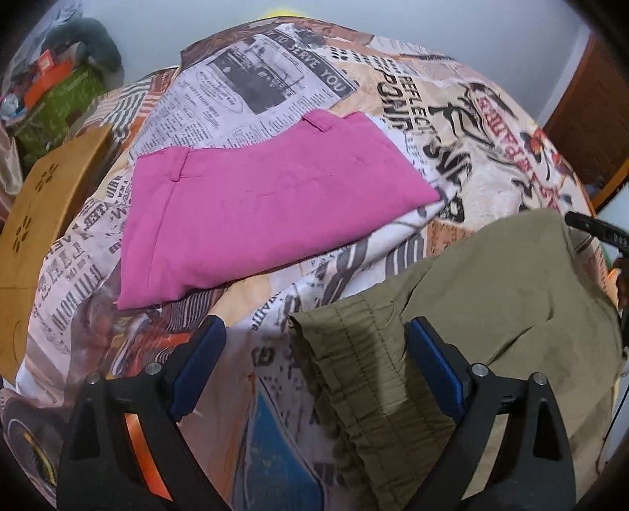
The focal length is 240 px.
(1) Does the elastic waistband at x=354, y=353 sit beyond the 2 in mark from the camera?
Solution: yes
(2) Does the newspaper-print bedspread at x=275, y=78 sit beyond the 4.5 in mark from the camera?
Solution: yes
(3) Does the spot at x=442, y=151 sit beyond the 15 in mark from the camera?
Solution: no
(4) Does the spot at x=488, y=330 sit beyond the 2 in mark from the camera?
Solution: yes
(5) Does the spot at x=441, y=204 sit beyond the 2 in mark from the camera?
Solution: yes
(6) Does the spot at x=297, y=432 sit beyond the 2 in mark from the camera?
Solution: yes
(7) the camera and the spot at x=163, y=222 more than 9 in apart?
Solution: no
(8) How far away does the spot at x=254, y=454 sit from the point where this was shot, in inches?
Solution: 3.5 in
